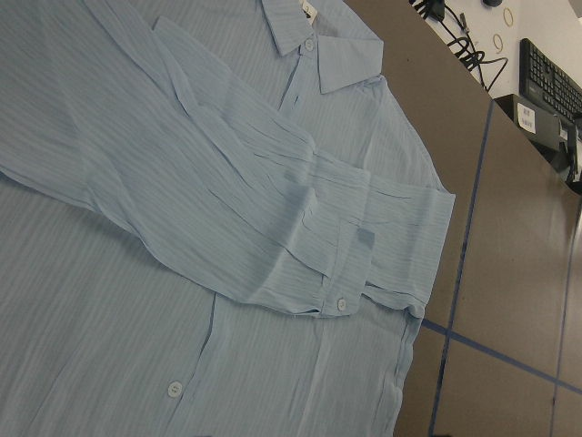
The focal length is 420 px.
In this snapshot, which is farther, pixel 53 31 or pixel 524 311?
pixel 524 311

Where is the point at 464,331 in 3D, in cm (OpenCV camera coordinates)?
(25.7, 16.5, 62.9)

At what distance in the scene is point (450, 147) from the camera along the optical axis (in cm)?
63.0

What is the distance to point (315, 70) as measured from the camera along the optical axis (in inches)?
18.43

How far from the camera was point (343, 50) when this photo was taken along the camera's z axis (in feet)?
1.62

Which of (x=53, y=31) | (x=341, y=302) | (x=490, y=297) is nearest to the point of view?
(x=53, y=31)

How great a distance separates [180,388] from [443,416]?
15.90 inches

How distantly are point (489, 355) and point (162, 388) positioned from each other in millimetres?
539

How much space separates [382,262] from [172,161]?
0.28 metres

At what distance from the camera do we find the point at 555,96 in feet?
3.65

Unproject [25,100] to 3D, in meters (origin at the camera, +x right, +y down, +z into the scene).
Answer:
(-0.185, -0.084, 0.293)

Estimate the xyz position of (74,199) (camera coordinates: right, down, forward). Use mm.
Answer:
(-158, -15, 308)

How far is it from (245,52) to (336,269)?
0.795ft

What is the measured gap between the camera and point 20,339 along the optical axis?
285mm

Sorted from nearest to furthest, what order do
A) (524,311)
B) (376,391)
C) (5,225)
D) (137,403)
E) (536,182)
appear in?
(5,225), (137,403), (376,391), (524,311), (536,182)

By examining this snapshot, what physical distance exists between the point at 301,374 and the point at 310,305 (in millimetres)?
70

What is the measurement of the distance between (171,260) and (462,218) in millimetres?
462

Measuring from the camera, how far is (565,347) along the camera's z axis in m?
0.86

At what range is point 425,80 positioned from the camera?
0.60m

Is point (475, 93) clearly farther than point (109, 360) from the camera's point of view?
Yes

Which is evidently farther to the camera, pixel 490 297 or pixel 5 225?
pixel 490 297

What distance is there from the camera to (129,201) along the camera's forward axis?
33.2 centimetres

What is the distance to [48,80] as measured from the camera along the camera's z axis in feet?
0.99
